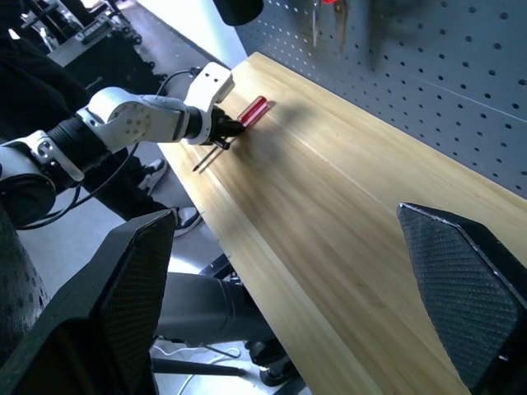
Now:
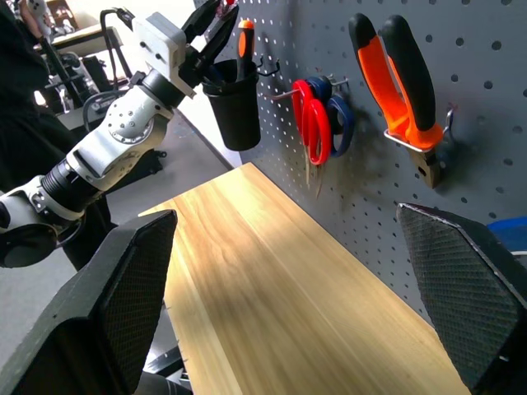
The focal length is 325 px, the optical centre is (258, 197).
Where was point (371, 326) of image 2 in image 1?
[419, 190]
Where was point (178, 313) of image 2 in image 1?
[213, 216]
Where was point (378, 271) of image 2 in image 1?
[420, 133]
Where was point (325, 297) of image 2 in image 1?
[364, 171]
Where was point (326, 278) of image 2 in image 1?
[362, 152]
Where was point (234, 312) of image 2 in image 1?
[269, 204]
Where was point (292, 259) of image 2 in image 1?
[322, 141]
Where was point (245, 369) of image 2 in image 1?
[291, 254]
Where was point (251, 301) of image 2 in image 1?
[285, 191]
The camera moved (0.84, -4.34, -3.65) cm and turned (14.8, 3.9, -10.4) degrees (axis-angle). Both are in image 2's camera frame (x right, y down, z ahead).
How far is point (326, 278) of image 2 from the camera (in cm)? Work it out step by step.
Match in image 1: (362, 152)
Lens distortion: small
Without the rotation = (362, 152) rotated by (-14.8, -3.9, 10.4) degrees = (337, 253)
Shift in y = 253 - 278 = -25 px
Pixels from centre = 253 - 197 = 56 px
Depth = (focal length * move down - pixels from centre * move ahead) / shift = (325 * (-4.34) - 56 * (-3.65)) / (-25) = (-1410.5 - (-204.4)) / (-25) = -1206.1 / (-25) = 48.2 cm
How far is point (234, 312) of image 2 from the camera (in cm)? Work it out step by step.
Match in image 1: (269, 204)
Lens distortion: small
Without the rotation = (269, 204) rotated by (-14.8, -3.9, 10.4) degrees = (238, 290)
Shift in y = 290 - 312 = -22 px
Pixels from centre = 290 - 197 = 93 px
Depth = (focal length * move down - pixels from centre * move ahead) / shift = (325 * (-4.34) - 93 * (-3.65)) / (-22) = (-1410.5 - (-339.45)) / (-22) = -1071.05 / (-22) = 48.7 cm
